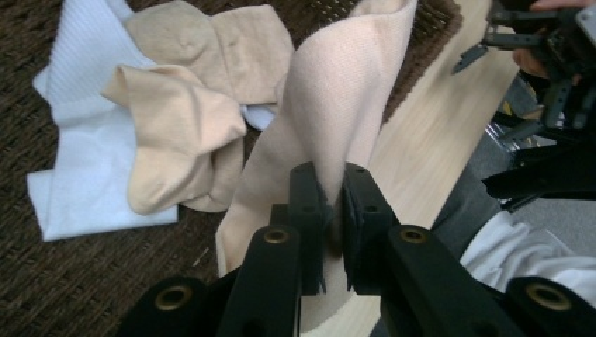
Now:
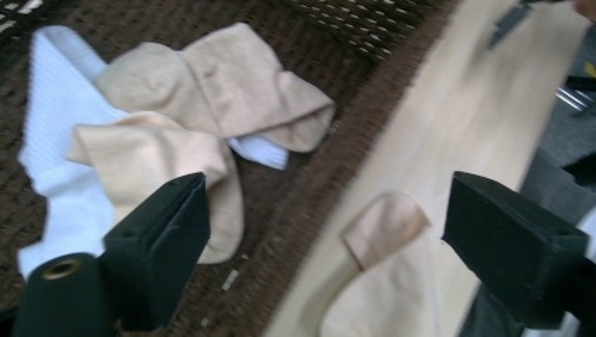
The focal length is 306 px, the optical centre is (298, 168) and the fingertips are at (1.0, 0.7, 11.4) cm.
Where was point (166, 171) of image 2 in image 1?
[195, 122]
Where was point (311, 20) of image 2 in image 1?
[322, 16]
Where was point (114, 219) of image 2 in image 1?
[134, 160]
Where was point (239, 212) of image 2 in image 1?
[239, 172]
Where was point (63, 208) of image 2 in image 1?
[75, 141]
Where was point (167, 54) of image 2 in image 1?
[199, 16]
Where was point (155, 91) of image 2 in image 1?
[184, 49]
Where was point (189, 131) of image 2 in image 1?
[212, 91]
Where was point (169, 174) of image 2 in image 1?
[197, 126]
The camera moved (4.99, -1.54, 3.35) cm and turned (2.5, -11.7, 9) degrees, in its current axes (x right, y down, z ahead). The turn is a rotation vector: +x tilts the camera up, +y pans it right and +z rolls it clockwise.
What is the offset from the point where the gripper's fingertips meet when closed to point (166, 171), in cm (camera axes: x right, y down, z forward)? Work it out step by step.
In image 1: (195, 122)
Lens distortion: small
Corrected for the turn = (195, 122) rotated by (-2.5, 11.7, -9) degrees = (257, 148)
Parallax in x = 257 - 166 = 91 px
Pixels from centre = 257 - 298 = -41 px
Depth = (focal length * move right - pixels from centre * move ahead) / parallax = (306 * 4.99 - (-41) * 3.35) / 91 = (1526.94 - (-137.35)) / 91 = 1664.29 / 91 = 18.3 cm
Right of the camera = (x - centre x) * depth / focal length = (166 - 298) * 18.3 / 306 = -7.9 cm
Down from the camera = (y - centre y) * depth / focal length = (171 - 168) * 18.3 / 306 = 0.2 cm
From the fingertips = (right, down, depth) - fingertips = (-7.9, 0.2, 18.3) - (1.0, 0.7, 11.4) = (-8.9, -0.5, 6.9) cm
Between the fingers? no
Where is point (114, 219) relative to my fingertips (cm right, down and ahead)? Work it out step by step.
In image 1: (134, 160)
Lens distortion: small
Corrected for the turn = (134, 160) rotated by (-2.5, 11.7, -9) degrees = (209, 193)
Parallax in x = 209 - 114 = 95 px
Pixels from centre = 209 - 298 = -89 px
Depth = (focal length * move right - pixels from centre * move ahead) / parallax = (306 * 4.99 - (-89) * 3.35) / 95 = (1526.94 - (-298.15)) / 95 = 1825.09 / 95 = 19.2 cm
Right of the camera = (x - centre x) * depth / focal length = (114 - 298) * 19.2 / 306 = -11.5 cm
Down from the camera = (y - centre y) * depth / focal length = (219 - 168) * 19.2 / 306 = 3.2 cm
From the fingertips = (right, down, depth) - fingertips = (-11.5, 3.2, 19.2) - (1.0, 0.7, 11.4) = (-12.5, 2.5, 7.8) cm
Between the fingers? no
